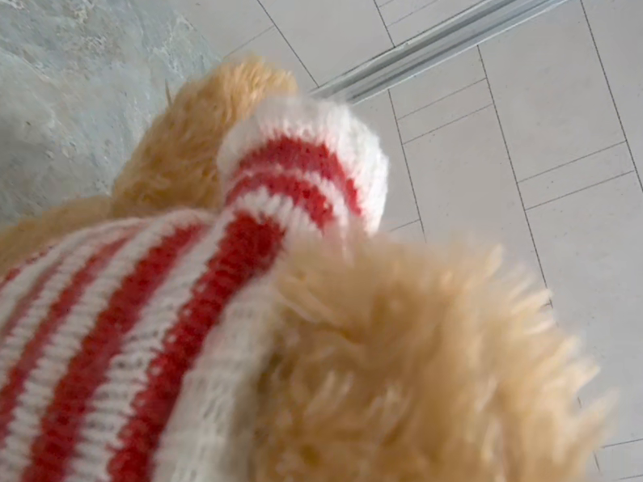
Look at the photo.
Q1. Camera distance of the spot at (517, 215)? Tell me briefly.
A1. Somewhere near 76.5 cm.

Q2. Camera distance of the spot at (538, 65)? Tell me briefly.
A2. 81.2 cm.

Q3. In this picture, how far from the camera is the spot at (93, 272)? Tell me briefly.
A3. The spot at (93, 272) sits about 9.4 cm away.

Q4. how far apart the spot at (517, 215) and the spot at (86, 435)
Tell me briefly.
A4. It comes to 75.3 cm.

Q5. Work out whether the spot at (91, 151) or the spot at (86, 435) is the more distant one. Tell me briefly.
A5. The spot at (91, 151).

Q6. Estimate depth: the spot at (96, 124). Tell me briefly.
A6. About 44.9 cm from the camera.

